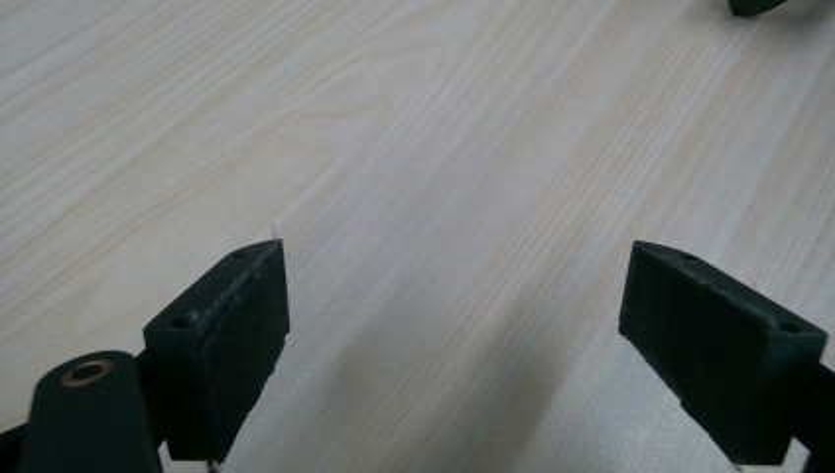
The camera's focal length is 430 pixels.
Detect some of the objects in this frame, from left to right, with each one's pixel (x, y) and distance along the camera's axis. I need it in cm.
black object: [209, 355], 7.6 cm
black object: [745, 367], 7.9 cm

